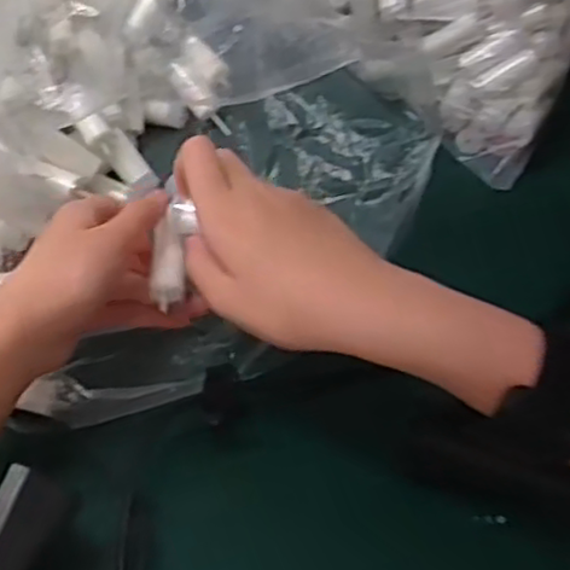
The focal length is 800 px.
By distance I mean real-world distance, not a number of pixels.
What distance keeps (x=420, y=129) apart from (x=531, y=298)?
0.190 metres

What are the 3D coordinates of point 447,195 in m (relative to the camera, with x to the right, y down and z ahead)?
(0.125, -0.071, 0.650)

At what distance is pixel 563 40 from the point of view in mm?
638

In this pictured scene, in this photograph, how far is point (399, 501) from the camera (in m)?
0.420

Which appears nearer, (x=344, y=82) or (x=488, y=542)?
(x=488, y=542)

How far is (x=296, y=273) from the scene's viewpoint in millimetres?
368

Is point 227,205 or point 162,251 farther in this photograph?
point 162,251

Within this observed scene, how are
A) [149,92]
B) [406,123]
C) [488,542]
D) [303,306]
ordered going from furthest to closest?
1. [149,92]
2. [406,123]
3. [488,542]
4. [303,306]

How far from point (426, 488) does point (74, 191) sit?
0.264 meters

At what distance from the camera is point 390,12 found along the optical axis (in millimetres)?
629

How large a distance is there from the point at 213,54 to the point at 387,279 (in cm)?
28.6

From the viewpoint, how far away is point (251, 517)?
39.9 centimetres

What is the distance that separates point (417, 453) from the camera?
1.385 feet

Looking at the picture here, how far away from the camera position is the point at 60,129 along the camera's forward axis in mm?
505

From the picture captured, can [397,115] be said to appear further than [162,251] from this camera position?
Yes

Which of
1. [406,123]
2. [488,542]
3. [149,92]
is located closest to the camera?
[488,542]

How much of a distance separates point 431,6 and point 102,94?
262 mm

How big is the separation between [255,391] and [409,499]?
9.4 centimetres

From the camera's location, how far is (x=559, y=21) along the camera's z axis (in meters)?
0.639

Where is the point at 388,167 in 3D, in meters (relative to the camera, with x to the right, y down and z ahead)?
(0.066, -0.078, 0.539)

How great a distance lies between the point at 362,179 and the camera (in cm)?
54.7

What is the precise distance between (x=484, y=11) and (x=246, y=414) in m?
0.386

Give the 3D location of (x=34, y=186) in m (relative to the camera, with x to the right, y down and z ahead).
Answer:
(-0.151, -0.059, 0.467)
